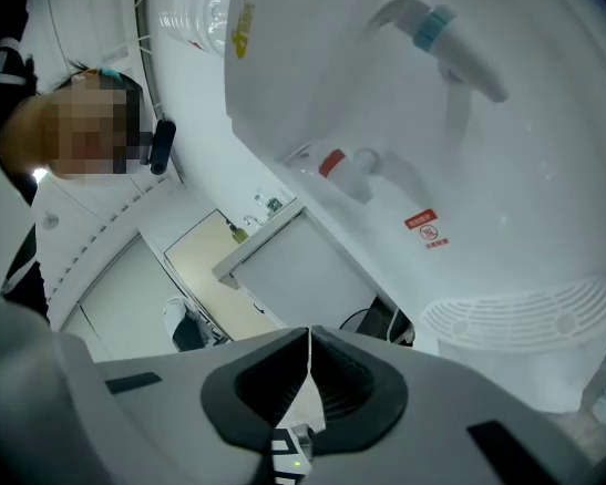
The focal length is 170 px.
Quick sanity check: point 318,289 more than 200 cm out from the camera?
no

point 286,239 vs point 157,272, which is further away
Tell me briefly.
Point 157,272, I'd say.

Compared to point 441,164, how much farther from the lens is point 248,110, in centimeters? Tell me briefly.
5.8 cm farther.

Which of point 281,268 and point 204,281 is the camera farther from? Answer in a sentence.
Point 204,281 is farther.

